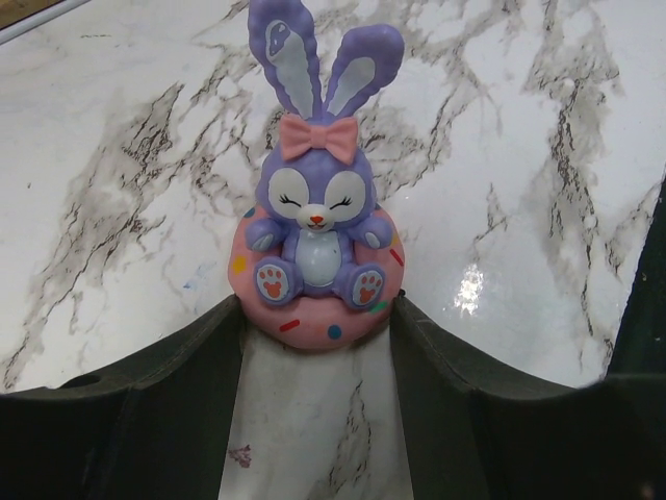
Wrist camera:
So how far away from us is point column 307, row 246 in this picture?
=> ~0.125 m
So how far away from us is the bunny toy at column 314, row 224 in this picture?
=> ~0.120 m
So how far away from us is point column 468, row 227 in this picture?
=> ~0.165 m
